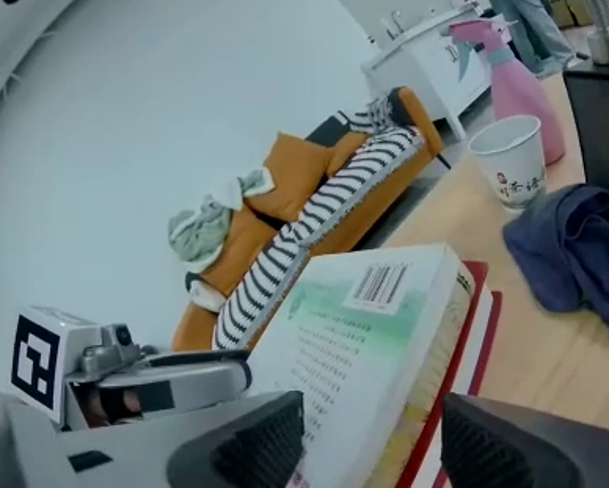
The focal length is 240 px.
What is the distance between the camera and the spot at x=352, y=93 (meters)? Reply in plain English. Around 1.68 meters.
How far from the camera would you say the spot at x=223, y=214 is (meters)? Reply in plain English. Around 1.41 meters.
Report the depth value at the spot at x=248, y=138. Report lengths in meters. Reply in plain English. Approximately 1.59 meters.
Is the spot at x=565, y=165 further away from the camera than the spot at x=391, y=57? Answer yes or no. No
How far back is the spot at x=309, y=118 relative to the spot at x=438, y=96, as seen by the camera (meters)? Reply in plain English. 0.33 meters, approximately.
